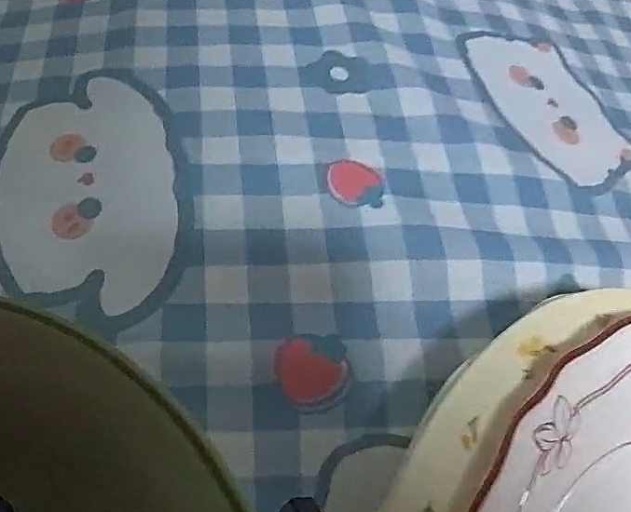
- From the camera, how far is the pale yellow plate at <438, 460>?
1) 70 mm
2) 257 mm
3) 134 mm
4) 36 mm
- 3
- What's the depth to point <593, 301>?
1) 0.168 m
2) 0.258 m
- 1
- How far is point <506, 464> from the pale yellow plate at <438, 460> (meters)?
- 0.018 m
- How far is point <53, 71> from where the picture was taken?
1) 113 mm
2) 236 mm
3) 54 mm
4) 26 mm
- 2
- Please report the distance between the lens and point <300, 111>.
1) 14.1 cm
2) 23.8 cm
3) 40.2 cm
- 2
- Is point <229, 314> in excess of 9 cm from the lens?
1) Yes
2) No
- 1
